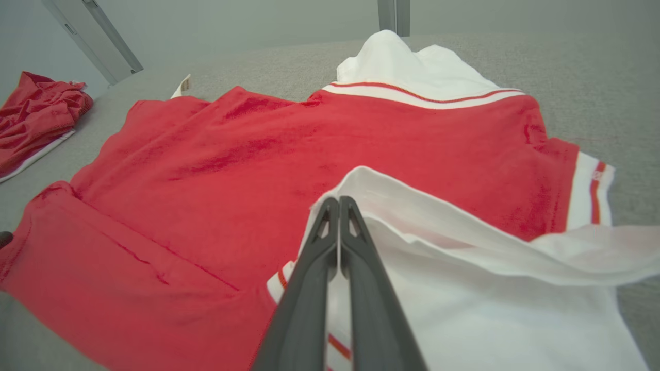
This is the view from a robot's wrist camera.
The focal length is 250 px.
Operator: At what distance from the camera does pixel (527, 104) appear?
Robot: 16.8 centimeters or so.
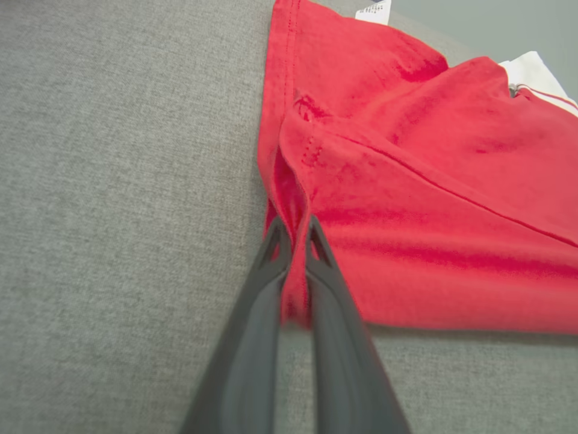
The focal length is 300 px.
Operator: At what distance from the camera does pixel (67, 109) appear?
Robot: 12.1 centimeters or so.
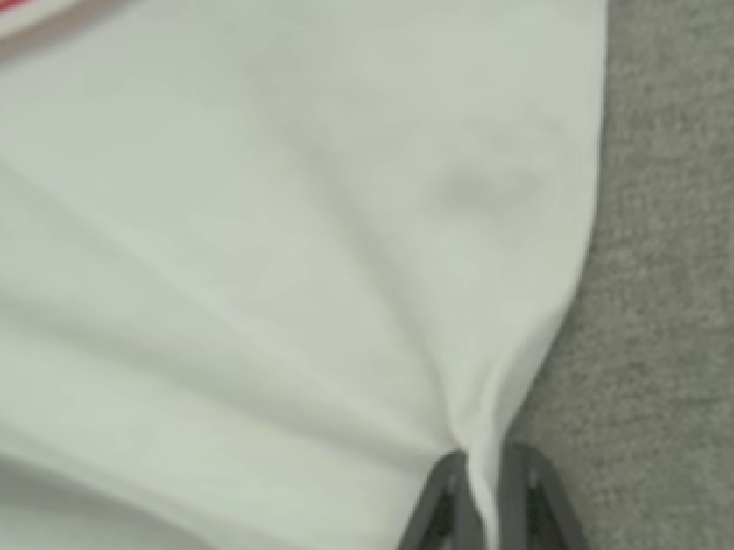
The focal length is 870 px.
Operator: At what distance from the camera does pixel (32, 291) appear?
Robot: 10.4 centimeters or so.
